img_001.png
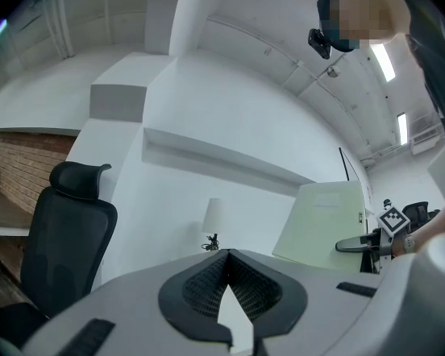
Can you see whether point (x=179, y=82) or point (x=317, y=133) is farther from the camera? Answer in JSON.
{"estimate": "point (x=317, y=133)"}
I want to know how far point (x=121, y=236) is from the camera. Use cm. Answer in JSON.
{"estimate_cm": 51.5}
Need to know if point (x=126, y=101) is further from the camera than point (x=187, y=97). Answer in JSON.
{"estimate": false}
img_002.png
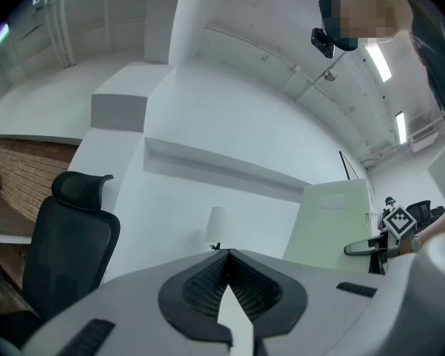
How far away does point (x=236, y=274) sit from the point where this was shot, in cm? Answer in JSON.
{"estimate_cm": 8.4}
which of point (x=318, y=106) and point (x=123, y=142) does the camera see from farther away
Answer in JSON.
{"estimate": "point (x=318, y=106)"}
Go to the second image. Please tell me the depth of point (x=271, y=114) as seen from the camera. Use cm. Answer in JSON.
{"estimate_cm": 130.0}
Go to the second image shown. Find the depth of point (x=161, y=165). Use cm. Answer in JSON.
{"estimate_cm": 79.5}
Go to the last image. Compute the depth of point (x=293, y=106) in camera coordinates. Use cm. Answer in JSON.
{"estimate_cm": 172.9}
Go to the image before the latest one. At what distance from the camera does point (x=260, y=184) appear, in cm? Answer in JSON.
{"estimate_cm": 100.1}
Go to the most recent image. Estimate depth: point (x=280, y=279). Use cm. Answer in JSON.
{"estimate_cm": 5.2}
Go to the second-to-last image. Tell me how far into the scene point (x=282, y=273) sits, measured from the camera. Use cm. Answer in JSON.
{"estimate_cm": 5.9}
